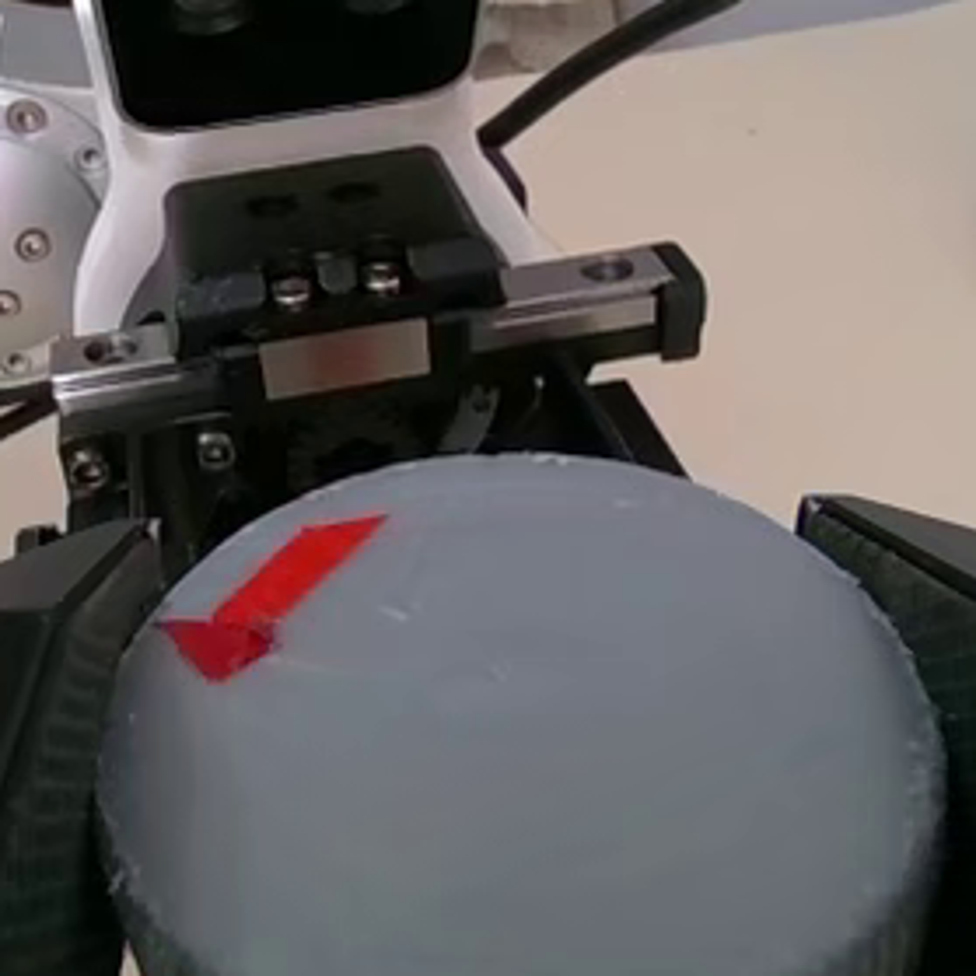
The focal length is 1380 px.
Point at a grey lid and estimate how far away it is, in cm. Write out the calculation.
Position in the image: (526, 879)
Edges: (106, 818), (939, 818)
Span in pixels = 939 - 106 = 833 px
Actual span: about 4.4 cm
Distance from the camera = focal length * actual span / span in pixels = 1380 * 4.4 / 833 = 7.3 cm
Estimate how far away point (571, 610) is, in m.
0.083
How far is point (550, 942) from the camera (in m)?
0.066
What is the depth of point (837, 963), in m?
0.067
